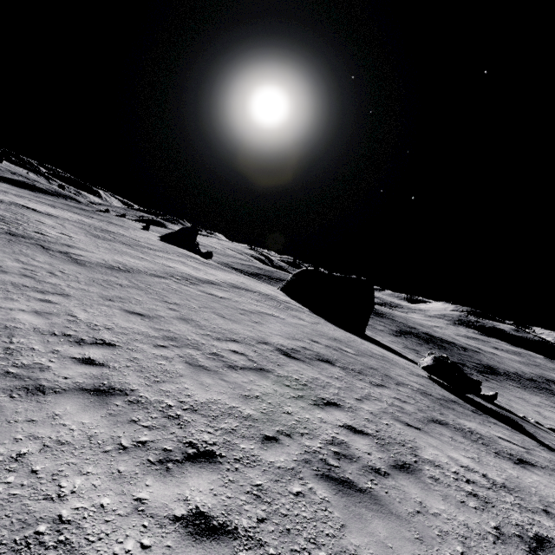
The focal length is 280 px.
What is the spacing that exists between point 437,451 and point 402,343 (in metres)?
56.7

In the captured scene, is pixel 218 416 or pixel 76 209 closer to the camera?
pixel 218 416

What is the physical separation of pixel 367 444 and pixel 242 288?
19475mm

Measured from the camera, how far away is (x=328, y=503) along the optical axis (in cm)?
392

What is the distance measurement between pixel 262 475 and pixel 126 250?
2586cm

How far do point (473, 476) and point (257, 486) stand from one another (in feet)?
17.0

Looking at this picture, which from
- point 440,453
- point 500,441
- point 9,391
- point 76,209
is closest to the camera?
point 9,391

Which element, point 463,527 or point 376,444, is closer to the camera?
point 463,527

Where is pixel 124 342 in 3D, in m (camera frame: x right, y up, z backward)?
(-3.92, -1.65, -7.11)

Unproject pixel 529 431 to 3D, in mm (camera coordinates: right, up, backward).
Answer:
(10653, -6509, -11734)

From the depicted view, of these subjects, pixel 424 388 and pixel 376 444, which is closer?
pixel 376 444

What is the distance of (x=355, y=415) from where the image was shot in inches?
275

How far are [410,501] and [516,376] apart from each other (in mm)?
84146

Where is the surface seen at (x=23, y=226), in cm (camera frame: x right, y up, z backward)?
(-1902, 380, -2081)

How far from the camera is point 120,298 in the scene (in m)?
10.8

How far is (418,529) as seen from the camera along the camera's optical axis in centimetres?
399

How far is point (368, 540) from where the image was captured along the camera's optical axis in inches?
139

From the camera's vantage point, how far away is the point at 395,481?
489 centimetres

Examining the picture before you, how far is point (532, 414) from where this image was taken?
1572 inches

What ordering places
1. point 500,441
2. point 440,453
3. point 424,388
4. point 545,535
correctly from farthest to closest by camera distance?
point 424,388, point 500,441, point 440,453, point 545,535

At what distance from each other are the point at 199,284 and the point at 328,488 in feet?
56.2

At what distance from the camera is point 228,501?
344 centimetres

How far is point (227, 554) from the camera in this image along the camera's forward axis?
2.84m
